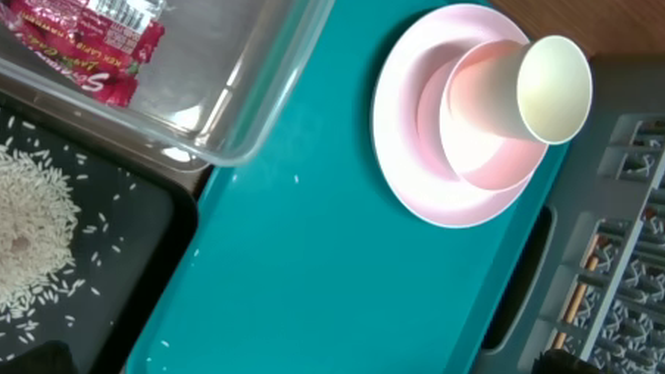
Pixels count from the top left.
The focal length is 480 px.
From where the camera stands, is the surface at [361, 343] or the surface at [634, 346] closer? The surface at [361, 343] is nearer.
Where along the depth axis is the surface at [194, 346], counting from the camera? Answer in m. I'd estimate 0.355 m.
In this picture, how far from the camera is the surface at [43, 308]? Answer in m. It's 0.306 m away.
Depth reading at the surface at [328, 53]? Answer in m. The surface at [328, 53] sits about 0.372 m away.
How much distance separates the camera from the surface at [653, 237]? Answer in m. 0.534 m or so.
